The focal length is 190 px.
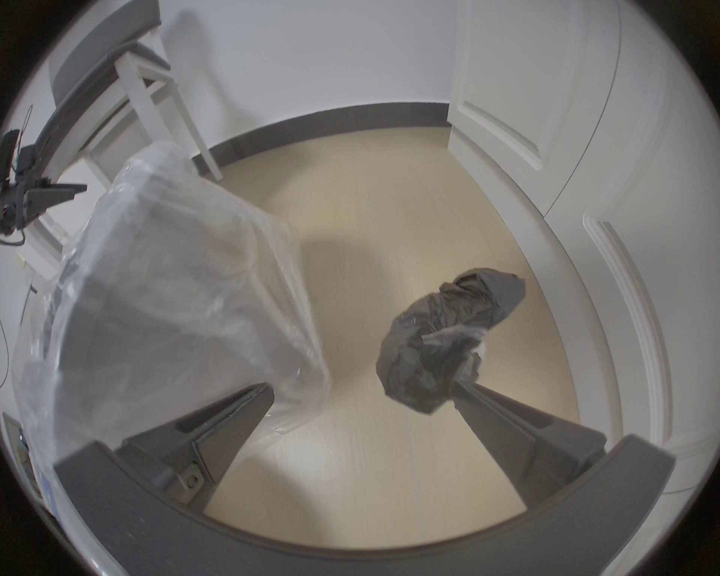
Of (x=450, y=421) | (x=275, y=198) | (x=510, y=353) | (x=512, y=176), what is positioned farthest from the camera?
(x=275, y=198)

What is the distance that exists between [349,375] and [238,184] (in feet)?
2.033

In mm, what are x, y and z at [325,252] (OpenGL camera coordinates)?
(-61, 62, -326)

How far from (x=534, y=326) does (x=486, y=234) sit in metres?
0.182

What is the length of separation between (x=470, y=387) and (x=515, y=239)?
1.173 ft

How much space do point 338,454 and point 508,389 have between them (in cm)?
22.9

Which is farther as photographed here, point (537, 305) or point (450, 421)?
point (537, 305)

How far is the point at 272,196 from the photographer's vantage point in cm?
42.8

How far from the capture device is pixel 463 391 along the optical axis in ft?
0.262

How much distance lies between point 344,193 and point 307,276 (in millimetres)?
218

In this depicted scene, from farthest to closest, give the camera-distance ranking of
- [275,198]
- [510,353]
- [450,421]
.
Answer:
[275,198], [510,353], [450,421]

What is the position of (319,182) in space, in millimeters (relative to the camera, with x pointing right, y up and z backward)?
(-101, 259, -433)

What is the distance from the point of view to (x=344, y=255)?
0.320 metres

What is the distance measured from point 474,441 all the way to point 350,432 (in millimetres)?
152

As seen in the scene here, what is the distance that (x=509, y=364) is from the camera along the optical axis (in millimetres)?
213

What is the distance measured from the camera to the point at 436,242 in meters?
0.316

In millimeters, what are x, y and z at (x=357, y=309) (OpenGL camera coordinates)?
(-5, -29, -273)

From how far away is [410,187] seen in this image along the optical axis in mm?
394

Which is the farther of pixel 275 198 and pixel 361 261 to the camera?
pixel 275 198

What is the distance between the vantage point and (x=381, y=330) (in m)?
0.256

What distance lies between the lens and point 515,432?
0.148 ft

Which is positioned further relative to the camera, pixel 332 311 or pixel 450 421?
pixel 332 311

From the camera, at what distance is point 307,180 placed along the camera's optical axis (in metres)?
0.445
